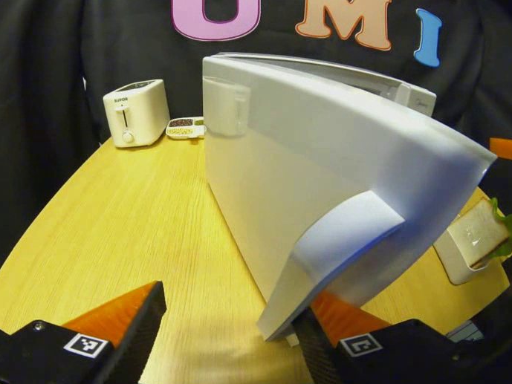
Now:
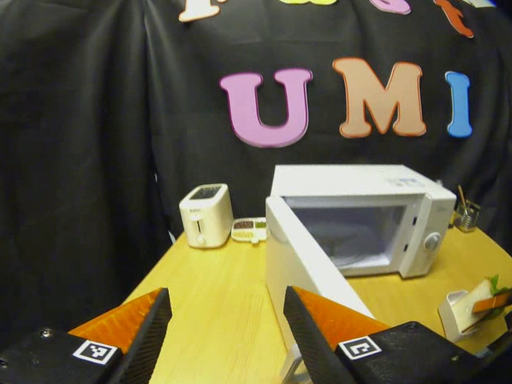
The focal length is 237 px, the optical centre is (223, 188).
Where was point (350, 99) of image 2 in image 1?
[309, 3]
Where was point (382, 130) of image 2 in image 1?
[343, 36]
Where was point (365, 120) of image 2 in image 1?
[324, 24]
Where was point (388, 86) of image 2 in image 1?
[353, 1]
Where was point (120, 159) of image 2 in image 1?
[45, 65]
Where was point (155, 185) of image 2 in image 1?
[83, 91]
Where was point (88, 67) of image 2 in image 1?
out of view
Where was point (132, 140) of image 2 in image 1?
[60, 45]
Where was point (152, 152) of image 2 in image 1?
[82, 57]
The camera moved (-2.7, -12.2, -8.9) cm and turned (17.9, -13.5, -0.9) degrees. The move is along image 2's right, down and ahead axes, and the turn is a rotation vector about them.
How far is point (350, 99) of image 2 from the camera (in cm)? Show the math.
In image 1: (309, 3)
Lens distortion: too large to triangulate
Depth: about 62.9 cm
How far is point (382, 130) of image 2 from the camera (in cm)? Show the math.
In image 1: (343, 36)
Lens distortion: too large to triangulate
Depth: about 63.1 cm
